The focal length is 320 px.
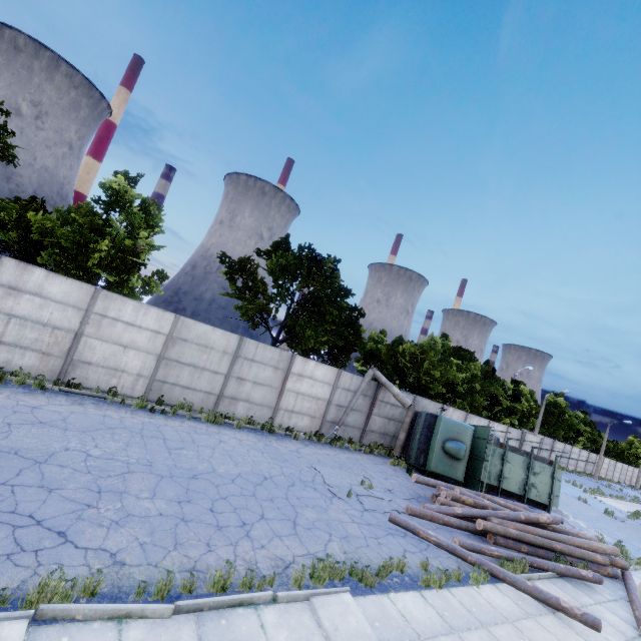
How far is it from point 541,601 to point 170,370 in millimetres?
14162

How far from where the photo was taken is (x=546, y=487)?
17.7 m

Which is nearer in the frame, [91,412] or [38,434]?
[38,434]

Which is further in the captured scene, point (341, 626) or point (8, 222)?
point (8, 222)

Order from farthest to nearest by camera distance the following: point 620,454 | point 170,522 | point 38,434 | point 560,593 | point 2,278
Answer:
point 620,454 → point 2,278 → point 560,593 → point 38,434 → point 170,522

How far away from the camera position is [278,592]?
18.2ft

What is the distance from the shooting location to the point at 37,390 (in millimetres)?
10516

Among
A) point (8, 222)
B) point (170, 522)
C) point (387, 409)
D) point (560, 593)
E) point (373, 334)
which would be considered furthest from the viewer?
point (373, 334)

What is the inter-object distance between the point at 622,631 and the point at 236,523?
10709 mm

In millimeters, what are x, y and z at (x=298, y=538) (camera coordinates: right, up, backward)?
(-508, -5137, -7559)

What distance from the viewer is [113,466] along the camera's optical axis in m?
7.79

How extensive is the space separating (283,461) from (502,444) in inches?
545

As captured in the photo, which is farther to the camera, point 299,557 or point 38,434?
point 38,434

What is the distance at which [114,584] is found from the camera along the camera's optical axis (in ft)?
15.7

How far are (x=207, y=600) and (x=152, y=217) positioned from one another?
15.0 meters

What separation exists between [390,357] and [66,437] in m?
20.2

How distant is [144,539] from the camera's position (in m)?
5.86

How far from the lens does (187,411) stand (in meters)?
13.2

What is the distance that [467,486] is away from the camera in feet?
53.4

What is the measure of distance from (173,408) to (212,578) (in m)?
8.39

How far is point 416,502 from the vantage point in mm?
12648

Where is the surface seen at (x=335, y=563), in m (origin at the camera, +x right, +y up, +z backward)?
(0.30, -5.02, -6.62)

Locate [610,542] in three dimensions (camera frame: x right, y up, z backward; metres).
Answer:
(15.35, -11.75, -16.97)
